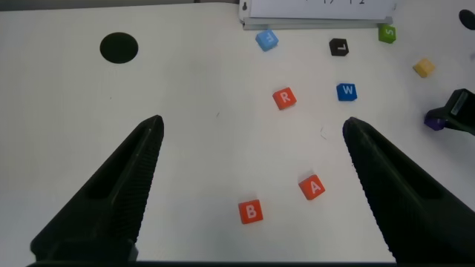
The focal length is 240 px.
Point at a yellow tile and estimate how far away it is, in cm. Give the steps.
Location: (423, 67)
Opposite edges: (418, 61), (431, 74)
Span in pixels = sqrt((431 - 418)**2 + (74 - 61)**2) = 18 px
Actual span ~ 3.6 cm
Distance = focal length * actual span / span in pixels = 240 * 3.6 / 18 = 48.0 cm
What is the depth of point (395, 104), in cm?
47.0
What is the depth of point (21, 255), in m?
0.294
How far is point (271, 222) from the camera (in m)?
0.363
